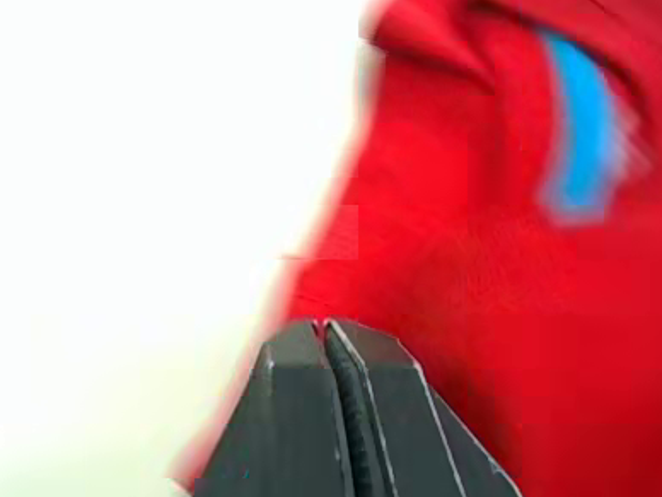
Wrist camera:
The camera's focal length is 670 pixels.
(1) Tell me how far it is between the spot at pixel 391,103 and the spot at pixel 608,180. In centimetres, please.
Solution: 5.6
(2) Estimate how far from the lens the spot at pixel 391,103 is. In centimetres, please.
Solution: 17.8
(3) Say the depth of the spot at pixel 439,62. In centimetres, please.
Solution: 18.2
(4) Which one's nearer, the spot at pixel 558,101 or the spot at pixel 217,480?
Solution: spot at pixel 217,480
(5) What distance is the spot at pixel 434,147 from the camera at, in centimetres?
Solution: 16.4
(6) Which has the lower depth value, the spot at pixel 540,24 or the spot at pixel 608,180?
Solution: spot at pixel 608,180
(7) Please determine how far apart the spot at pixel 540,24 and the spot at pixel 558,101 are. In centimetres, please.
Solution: 3.3
